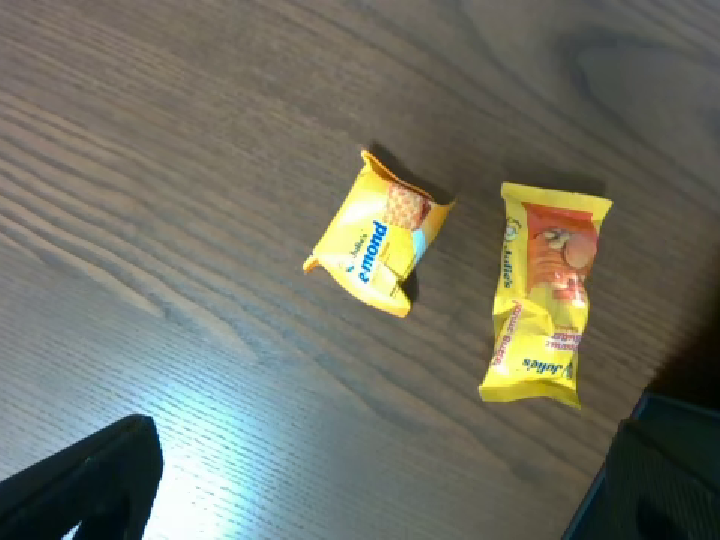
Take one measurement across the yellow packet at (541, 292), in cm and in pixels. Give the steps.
Physical size ≈ 11.4 cm
Edges: (525, 396), (557, 191)
Size in the image = √((557 − 525)² + (396 − 191)²) = 207 px
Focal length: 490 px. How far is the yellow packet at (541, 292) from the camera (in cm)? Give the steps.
Distance from the camera = focal length × physical size / size in the image = 490 × 11.4 / 207 = 27.0 cm
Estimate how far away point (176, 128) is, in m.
0.285
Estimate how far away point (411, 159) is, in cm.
29.2
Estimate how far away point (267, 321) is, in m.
0.282
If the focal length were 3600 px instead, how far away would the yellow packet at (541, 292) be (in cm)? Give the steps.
Distance from the camera = focal length × physical size / size in the image = 3600 × 11.4 / 207 = 198.3 cm
